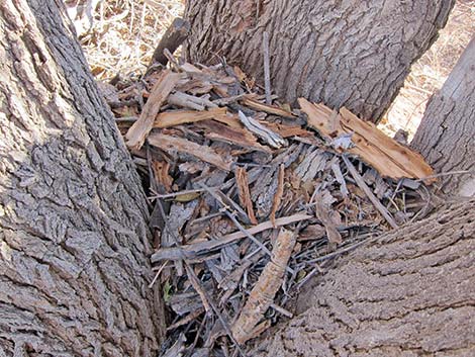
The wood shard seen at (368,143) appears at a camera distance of 114.2 centimeters.
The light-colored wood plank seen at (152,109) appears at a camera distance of 111.5 centimeters.
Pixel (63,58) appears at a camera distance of 90.6 centimeters.
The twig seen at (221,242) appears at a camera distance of 106.8 centimeters.
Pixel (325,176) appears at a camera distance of 110.6 centimeters.
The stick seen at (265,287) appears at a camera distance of 104.1 centimeters.
